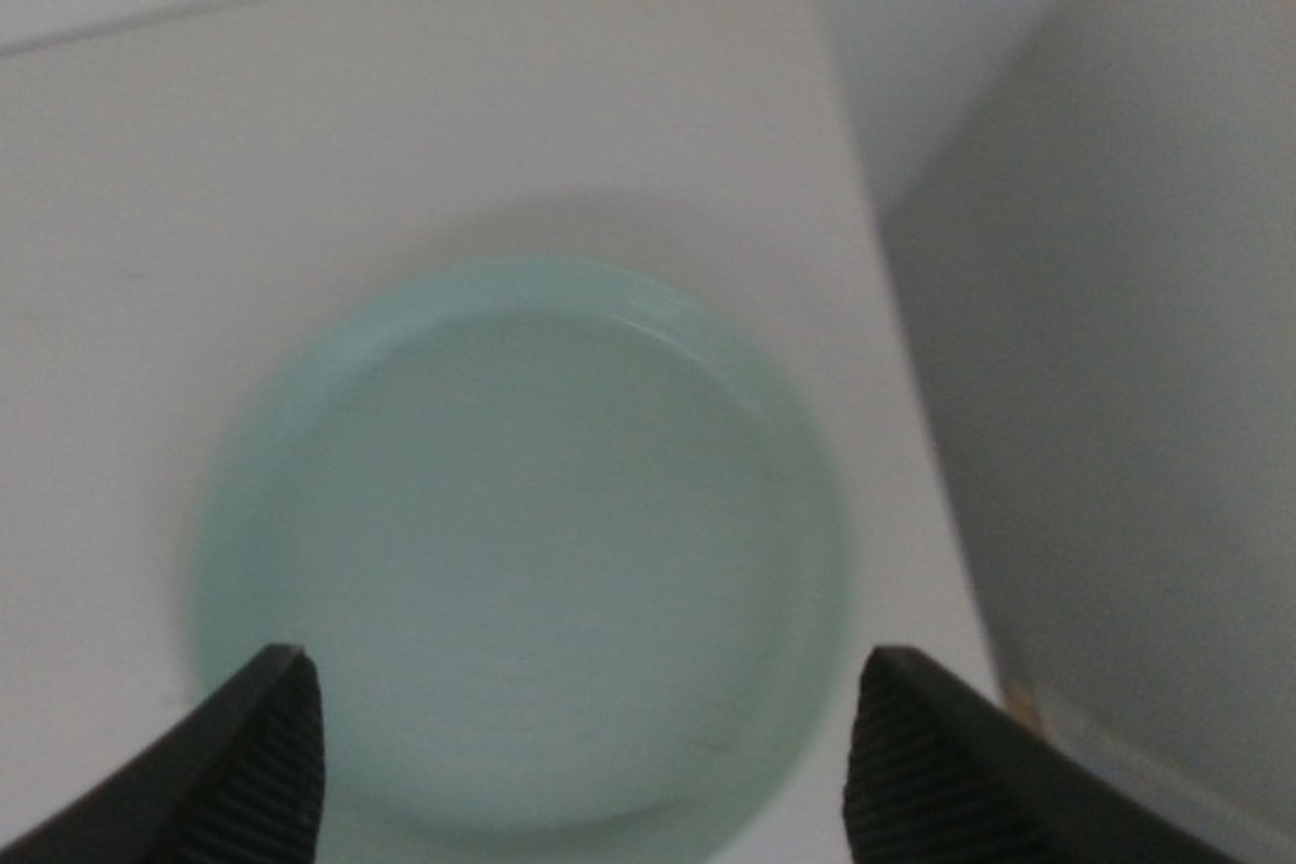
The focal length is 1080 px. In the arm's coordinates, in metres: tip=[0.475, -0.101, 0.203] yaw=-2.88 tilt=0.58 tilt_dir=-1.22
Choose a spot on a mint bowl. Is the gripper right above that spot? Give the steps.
Mint bowl: at (524, 558)
Where the gripper would land: (589, 708)
Offset right in the image ≈ -0.018 m
Offset up in the image ≈ 0.043 m
Image right, in the arm's axes = (cos(yaw), sin(yaw)) = (cos(-2.88), sin(-2.88)) = (-0.966, -0.259)
Image up, in the arm's axes = (-sin(yaw), cos(yaw)) = (0.259, -0.966)
Move = offset right * image right + offset up * image up = -0.018 * (-0.966, -0.259) + 0.043 * (0.259, -0.966) = (0.029, -0.037) m
Goal = tip + move = (0.475, -0.101) + (0.029, -0.037) = (0.504, -0.138) m
Length of the move = sqrt(0.029^2 + (-0.037)^2) = 0.047 m
Lined up (within 0.02 m)? 0.047 >= 0.02, so no
